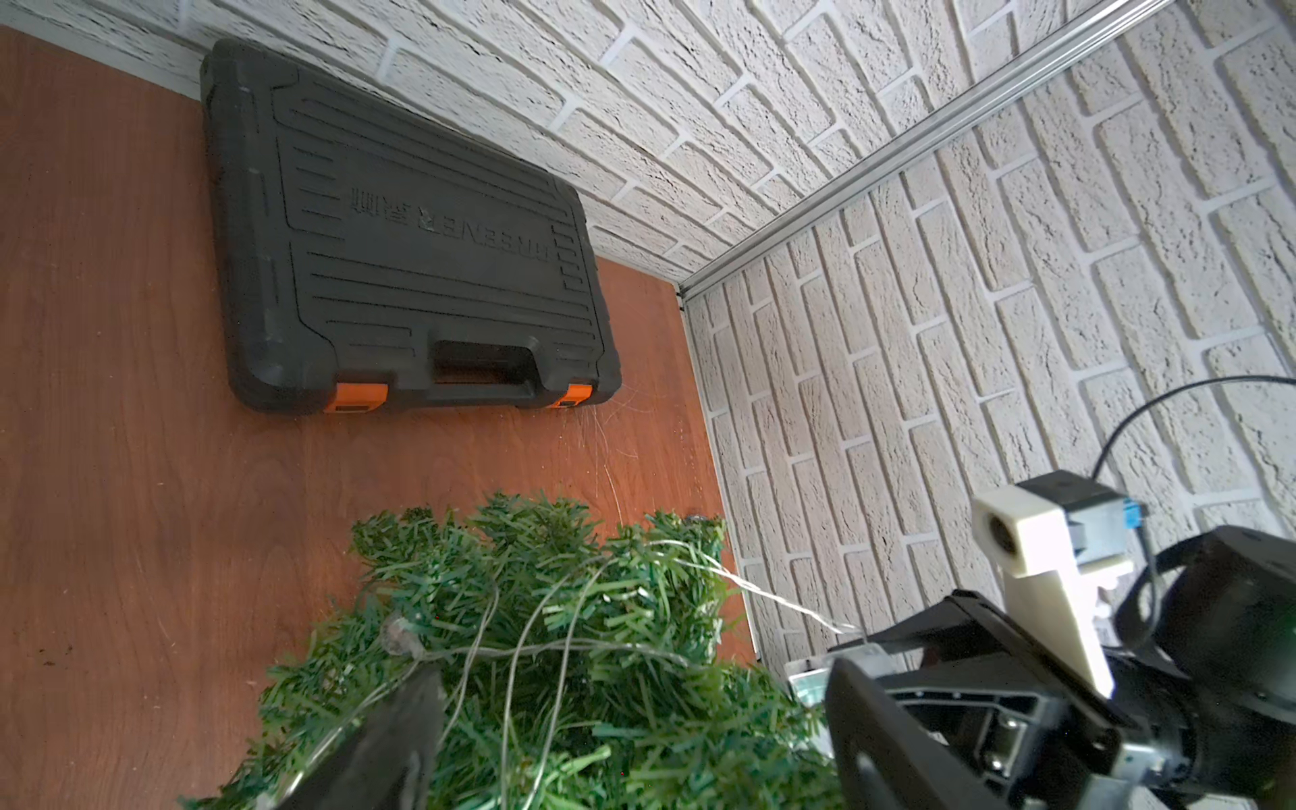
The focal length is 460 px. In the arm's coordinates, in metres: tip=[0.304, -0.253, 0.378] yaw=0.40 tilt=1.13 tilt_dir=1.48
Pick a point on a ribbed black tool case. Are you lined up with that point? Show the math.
Ribbed black tool case: at (407, 257)
Spot straight below the gripper: (286, 662)
Gap right in the image ≈ -0.009 m, ignoring height (the point only appears right of the landing spot because of the viewpoint)
Gap up in the image ≈ 0.297 m
Image right, in the arm's axes = (cos(yaw), sin(yaw)) = (cos(0.40), sin(0.40)) = (0.921, 0.389)
Image up, in the arm's axes = (-sin(yaw), cos(yaw)) = (-0.389, 0.921)
Move = gap right × image right + gap up × image up = -0.009 × (0.921, 0.389) + 0.297 × (-0.389, 0.921) = (-0.124, 0.270) m
Goal = tip + move = (0.304, -0.253) + (-0.124, 0.270) = (0.180, 0.017) m
Distance to move = √((-0.124)² + 0.270²) = 0.297 m
Lined up (within 0.02 m)? 0.297 ≥ 0.02, so no
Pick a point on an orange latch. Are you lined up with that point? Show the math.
Orange latch: at (358, 397)
Spot straight below the gripper: (286, 662)
Gap right in the image ≈ -0.012 m, ignoring height (the point only appears right of the landing spot because of the viewpoint)
Gap up in the image ≈ 0.174 m
Image right, in the arm's axes = (cos(yaw), sin(yaw)) = (cos(0.40), sin(0.40)) = (0.921, 0.389)
Image up, in the arm's axes = (-sin(yaw), cos(yaw)) = (-0.389, 0.921)
Move = gap right × image right + gap up × image up = -0.012 × (0.921, 0.389) + 0.174 × (-0.389, 0.921) = (-0.079, 0.156) m
Goal = tip + move = (0.304, -0.253) + (-0.079, 0.156) = (0.225, -0.097) m
Distance to move = √((-0.079)² + 0.156²) = 0.175 m
Lined up (within 0.02 m)? 0.175 ≥ 0.02, so no
